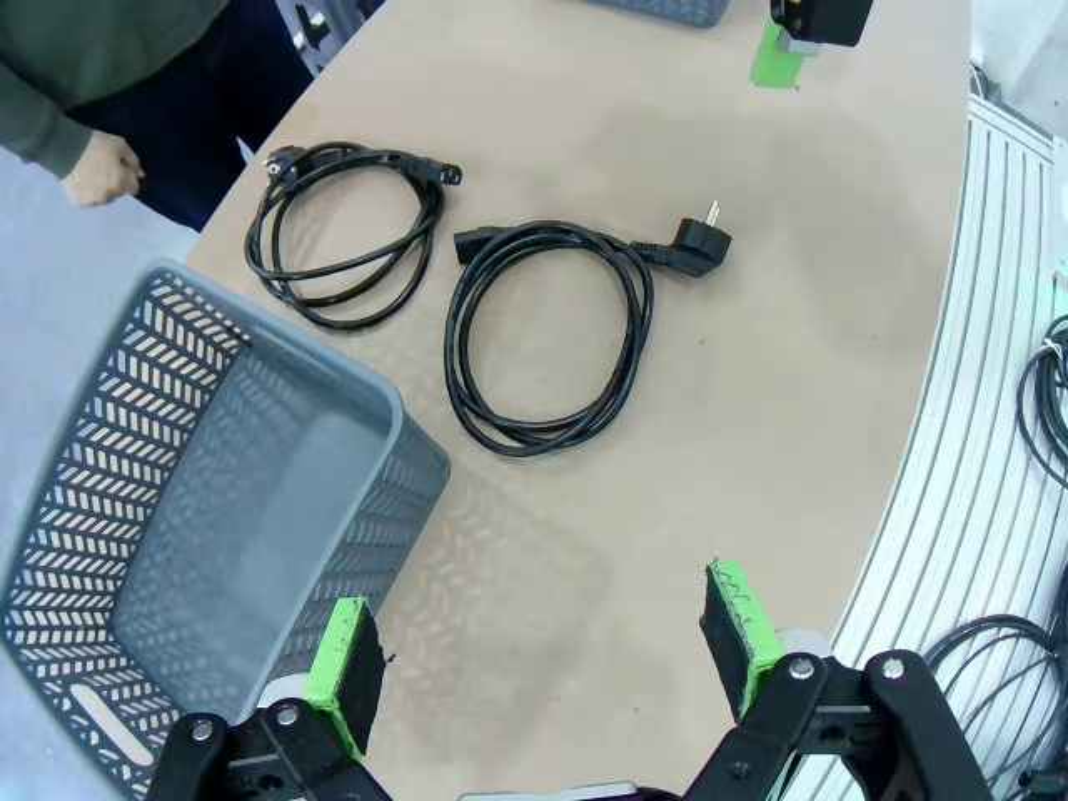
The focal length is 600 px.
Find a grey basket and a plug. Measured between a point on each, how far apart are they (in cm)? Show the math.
Grey basket: pixel (242, 479), depth ≈ 41.3 cm
Plug: pixel (698, 249), depth ≈ 38.4 cm
Gap in the image plane ≈ 36.3 cm
Depth gap = 41.3 − 38.4 = 2.9 cm
Total distance = √(gap in the image plane² + depth gap²) = √(36.3² + 2.9²) = 36.4 cm
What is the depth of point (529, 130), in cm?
45.8
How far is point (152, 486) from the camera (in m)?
0.406
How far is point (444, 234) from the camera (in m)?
0.444
